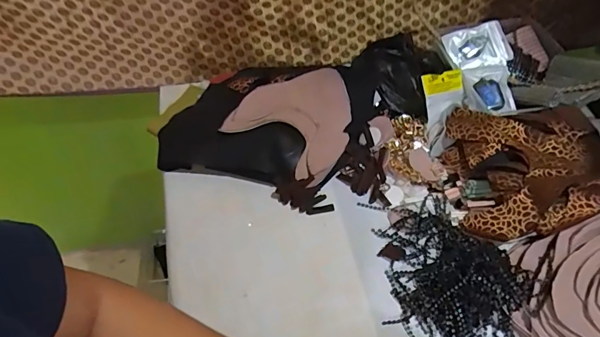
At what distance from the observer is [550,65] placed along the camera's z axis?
66.5 centimetres

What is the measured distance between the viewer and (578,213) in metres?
0.505

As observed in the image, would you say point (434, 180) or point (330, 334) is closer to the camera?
point (330, 334)

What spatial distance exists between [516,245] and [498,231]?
39mm

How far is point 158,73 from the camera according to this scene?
2.563 ft

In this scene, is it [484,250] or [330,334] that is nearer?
[330,334]

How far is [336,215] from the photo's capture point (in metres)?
0.555

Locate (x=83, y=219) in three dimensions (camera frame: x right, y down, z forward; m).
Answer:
(-0.565, 0.133, 1.076)

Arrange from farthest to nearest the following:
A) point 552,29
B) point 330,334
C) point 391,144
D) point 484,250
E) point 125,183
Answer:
point 125,183, point 552,29, point 391,144, point 484,250, point 330,334

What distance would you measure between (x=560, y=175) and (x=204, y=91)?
507 millimetres

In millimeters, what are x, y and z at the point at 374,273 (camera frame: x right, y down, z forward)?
(92, 130, 511)

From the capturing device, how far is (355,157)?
0.593 m

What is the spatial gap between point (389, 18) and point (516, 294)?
51.3cm

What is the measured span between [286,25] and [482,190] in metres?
0.431

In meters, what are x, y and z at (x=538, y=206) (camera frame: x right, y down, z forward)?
(0.290, 0.046, 0.504)

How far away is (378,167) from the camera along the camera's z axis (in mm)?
581

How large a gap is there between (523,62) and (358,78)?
0.274m

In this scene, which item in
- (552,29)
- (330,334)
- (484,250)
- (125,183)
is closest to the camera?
(330,334)

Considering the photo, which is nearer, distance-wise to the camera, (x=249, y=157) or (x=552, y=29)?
(x=249, y=157)

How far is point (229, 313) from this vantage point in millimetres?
473

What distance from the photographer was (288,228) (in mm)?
541

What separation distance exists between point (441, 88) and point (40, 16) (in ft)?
2.068

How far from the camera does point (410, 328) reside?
473 mm
